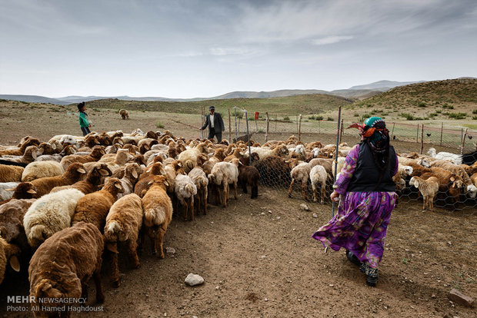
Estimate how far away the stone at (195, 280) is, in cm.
393.0
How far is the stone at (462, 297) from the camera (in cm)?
352.1
